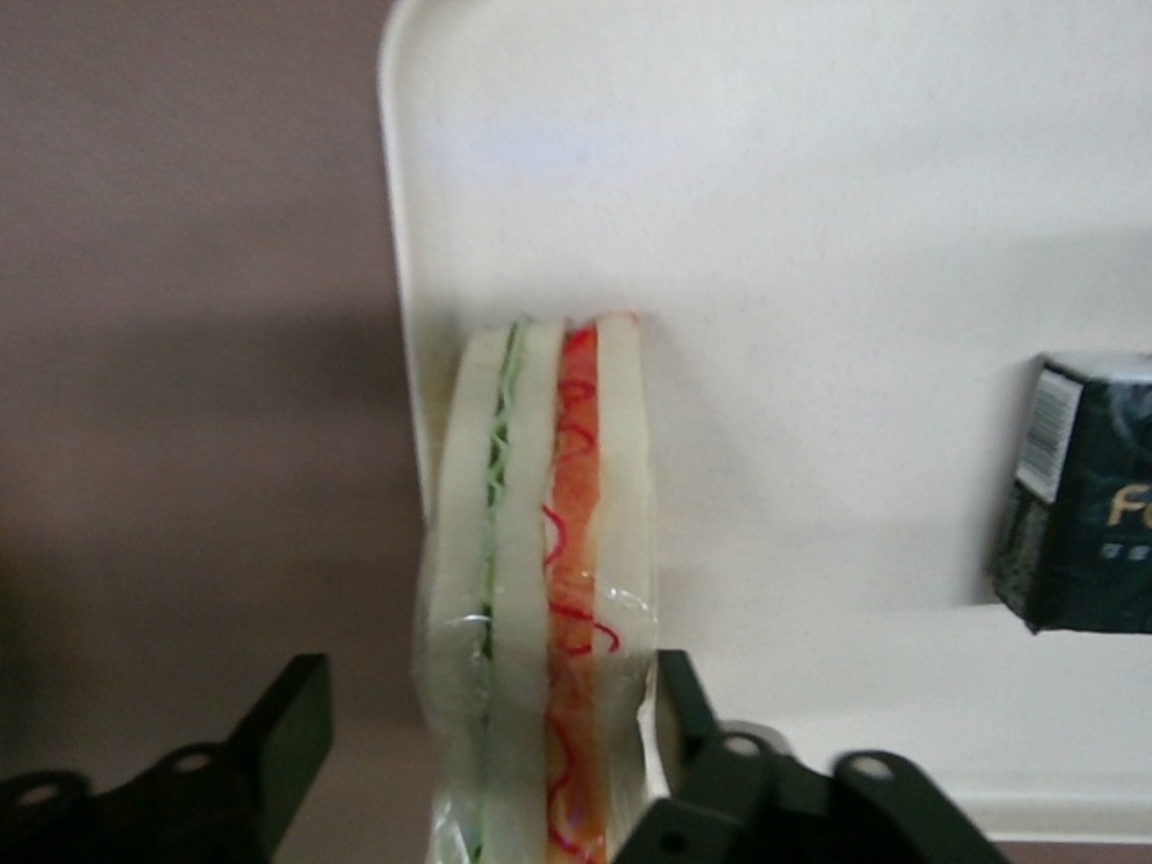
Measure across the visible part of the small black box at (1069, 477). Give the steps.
Physical size ≈ 7.4 cm
Opposite edges: (1069, 353), (1069, 630)
Apparent size = 630 − 353 = 277 px
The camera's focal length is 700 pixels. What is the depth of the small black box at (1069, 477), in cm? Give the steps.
Distance = focal length × physical size / apparent size = 700 × 7.4 / 277 = 18.7 cm
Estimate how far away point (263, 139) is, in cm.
18.3
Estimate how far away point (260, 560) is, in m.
0.225
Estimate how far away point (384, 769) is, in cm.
25.1
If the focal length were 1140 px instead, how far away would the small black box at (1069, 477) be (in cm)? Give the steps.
Distance = focal length × physical size / apparent size = 1140 × 7.4 / 277 = 30.5 cm
